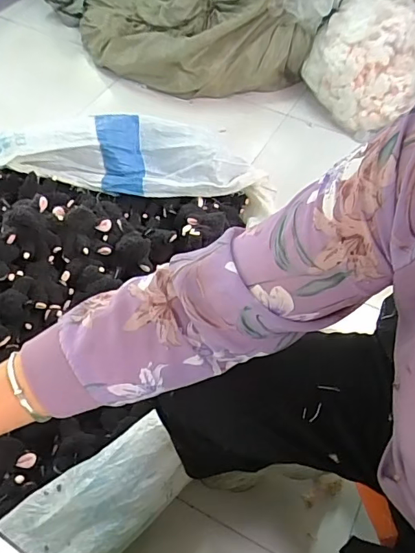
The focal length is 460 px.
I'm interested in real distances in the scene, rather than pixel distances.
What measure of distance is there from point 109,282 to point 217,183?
370mm

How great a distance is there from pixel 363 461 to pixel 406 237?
1.087 feet

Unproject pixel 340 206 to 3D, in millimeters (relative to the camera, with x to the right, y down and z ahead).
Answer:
(84, -44, 288)

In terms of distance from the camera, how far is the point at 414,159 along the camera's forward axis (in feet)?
0.82

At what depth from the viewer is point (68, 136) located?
113.6cm

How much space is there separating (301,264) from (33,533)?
0.63 metres

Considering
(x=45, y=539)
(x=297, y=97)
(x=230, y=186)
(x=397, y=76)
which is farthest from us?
(x=297, y=97)

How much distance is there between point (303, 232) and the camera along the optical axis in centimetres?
30.9

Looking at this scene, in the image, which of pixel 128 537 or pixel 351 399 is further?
pixel 128 537

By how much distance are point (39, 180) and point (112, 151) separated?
0.20m

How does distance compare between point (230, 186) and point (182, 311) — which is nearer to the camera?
point (182, 311)

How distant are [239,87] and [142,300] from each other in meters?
1.32

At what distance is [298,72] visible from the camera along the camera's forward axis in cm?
153.0

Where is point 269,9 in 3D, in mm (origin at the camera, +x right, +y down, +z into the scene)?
(192, -824, 1449)

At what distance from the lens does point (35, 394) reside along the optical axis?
14.97 inches

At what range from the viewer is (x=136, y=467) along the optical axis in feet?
2.29

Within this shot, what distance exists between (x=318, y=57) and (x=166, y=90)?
0.49 m

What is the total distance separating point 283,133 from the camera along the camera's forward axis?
1504 millimetres

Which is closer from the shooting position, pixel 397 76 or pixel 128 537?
pixel 128 537

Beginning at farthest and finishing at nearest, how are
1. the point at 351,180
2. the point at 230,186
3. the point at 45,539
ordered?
the point at 230,186 → the point at 45,539 → the point at 351,180

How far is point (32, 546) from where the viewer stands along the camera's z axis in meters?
0.67

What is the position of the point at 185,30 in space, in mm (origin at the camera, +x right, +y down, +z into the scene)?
(-65, -744, 1425)

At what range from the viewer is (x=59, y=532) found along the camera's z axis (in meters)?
0.68
